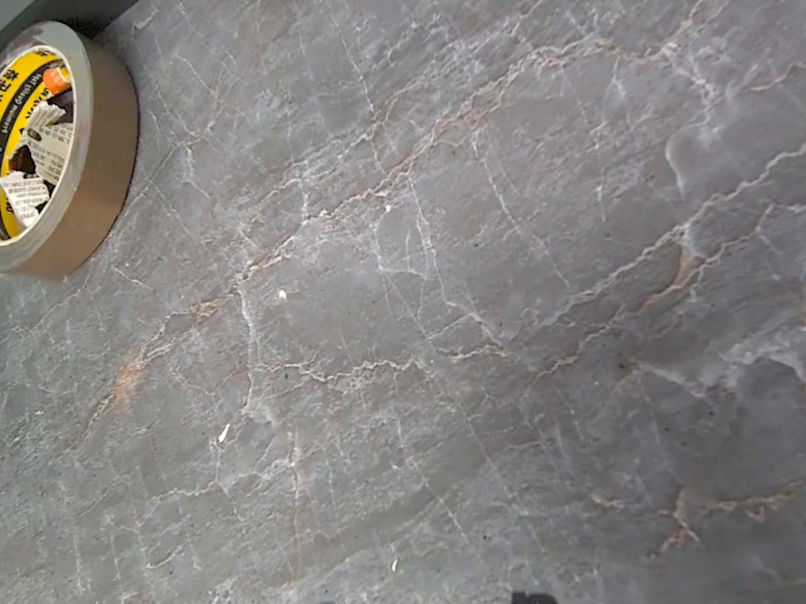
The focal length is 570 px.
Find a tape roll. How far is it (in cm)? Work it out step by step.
Location: (45, 246)
Endpoints: (26, 274), (68, 28)
Size in pixels = sqrt((68 - 26)**2 + (274 - 28)**2) = 250 px
Real size ~ 9.6 cm
Distance = focal length * real size / size in pixels = 570 * 9.6 / 250 = 21.9 cm
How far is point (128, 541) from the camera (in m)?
0.204
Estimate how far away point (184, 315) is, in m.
0.208
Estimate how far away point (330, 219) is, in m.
0.184
